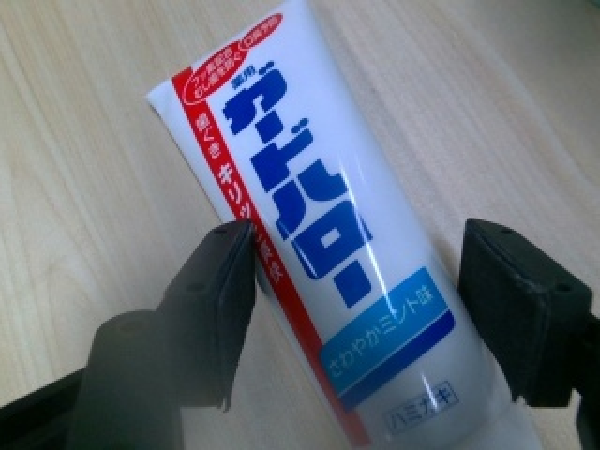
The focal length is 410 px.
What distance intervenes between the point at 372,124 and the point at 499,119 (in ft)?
0.13

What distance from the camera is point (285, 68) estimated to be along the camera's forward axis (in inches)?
4.46

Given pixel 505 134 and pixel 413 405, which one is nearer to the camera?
pixel 413 405

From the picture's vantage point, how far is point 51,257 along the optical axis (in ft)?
0.46

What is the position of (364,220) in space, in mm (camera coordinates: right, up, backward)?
(15, 1, -94)

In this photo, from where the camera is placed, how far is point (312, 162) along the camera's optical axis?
10.2cm

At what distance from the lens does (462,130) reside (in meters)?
0.12

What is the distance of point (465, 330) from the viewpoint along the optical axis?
2.96 inches

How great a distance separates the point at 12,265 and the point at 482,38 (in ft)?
0.57

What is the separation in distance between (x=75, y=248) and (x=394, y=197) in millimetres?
107

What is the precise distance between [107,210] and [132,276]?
2.4cm

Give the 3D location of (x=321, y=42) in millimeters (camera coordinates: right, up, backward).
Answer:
(6, 53, -118)

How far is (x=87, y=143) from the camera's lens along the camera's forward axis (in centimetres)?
14.4

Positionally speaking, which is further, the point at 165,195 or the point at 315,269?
the point at 165,195

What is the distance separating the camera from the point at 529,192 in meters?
0.12

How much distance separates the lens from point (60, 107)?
148mm

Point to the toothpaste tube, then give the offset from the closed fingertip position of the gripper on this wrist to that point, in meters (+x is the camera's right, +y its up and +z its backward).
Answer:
(329, 254), offset (-0.008, 0.002, 0.017)

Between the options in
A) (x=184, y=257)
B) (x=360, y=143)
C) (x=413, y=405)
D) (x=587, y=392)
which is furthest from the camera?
(x=184, y=257)
